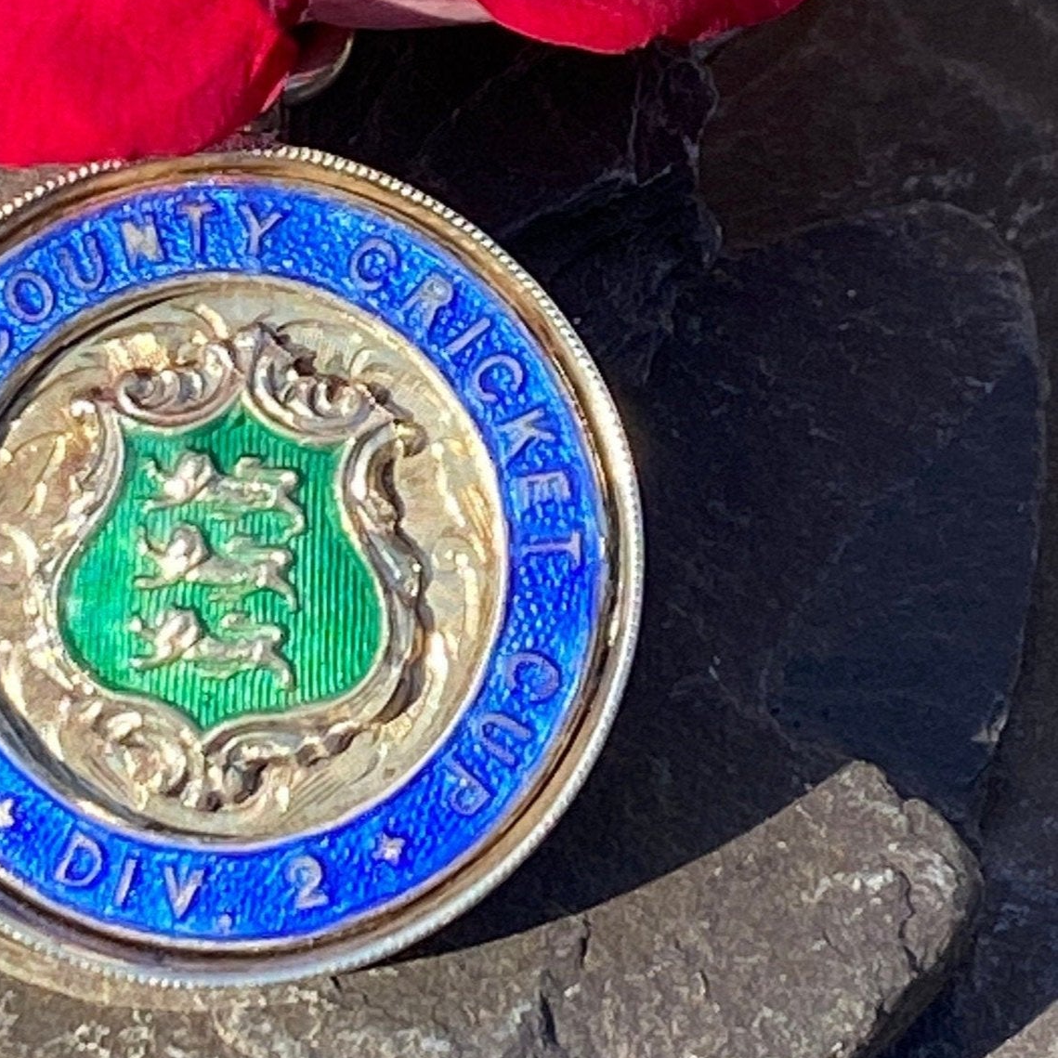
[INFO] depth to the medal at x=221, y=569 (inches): 5.0
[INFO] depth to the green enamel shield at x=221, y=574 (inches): 5.0
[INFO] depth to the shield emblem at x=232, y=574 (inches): 5.0
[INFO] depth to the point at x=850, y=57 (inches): 6.5
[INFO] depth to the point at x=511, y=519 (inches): 5.0
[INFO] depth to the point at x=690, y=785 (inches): 5.4
